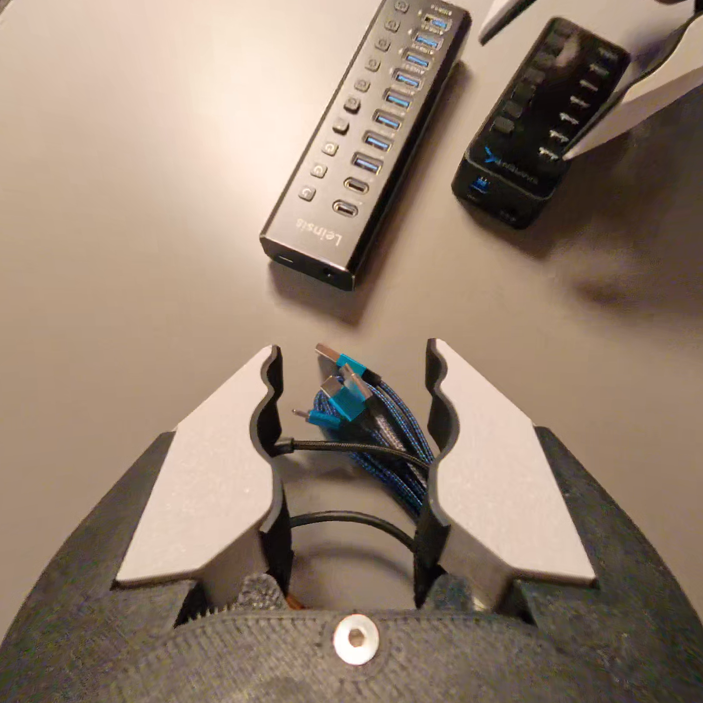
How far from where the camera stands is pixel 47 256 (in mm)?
206

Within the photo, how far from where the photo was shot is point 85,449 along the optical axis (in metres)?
0.181

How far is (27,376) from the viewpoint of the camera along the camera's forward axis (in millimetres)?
189

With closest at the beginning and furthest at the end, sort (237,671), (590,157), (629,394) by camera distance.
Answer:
1. (237,671)
2. (629,394)
3. (590,157)

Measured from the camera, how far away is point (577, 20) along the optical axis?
0.830ft

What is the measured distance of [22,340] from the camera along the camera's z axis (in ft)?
0.636

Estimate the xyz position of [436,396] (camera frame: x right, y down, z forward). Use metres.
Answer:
(0.024, 0.013, 0.104)

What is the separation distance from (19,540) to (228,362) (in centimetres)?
12.5

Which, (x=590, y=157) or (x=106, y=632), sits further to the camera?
(x=590, y=157)

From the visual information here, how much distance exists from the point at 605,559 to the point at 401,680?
0.136ft

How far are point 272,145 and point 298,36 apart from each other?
0.076 meters

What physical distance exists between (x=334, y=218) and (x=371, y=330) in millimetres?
57

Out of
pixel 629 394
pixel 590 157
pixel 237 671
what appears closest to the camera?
pixel 237 671

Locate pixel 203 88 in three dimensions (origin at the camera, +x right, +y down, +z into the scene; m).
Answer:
(-0.085, -0.150, 0.235)

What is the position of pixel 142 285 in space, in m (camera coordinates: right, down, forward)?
(-0.109, -0.033, 0.203)

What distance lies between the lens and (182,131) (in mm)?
227

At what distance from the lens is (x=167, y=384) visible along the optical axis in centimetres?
19.0

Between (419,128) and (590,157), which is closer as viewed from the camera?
(419,128)

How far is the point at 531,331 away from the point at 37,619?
8.31 inches

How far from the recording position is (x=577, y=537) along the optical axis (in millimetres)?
64

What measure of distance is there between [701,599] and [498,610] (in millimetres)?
191

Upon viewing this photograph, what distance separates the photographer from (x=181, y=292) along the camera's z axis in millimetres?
203
